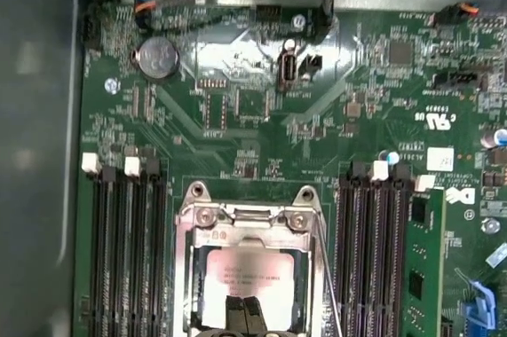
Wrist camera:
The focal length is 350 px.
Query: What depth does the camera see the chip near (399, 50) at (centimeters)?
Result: 17.7 centimeters
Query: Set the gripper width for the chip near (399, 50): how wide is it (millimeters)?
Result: 12 millimeters
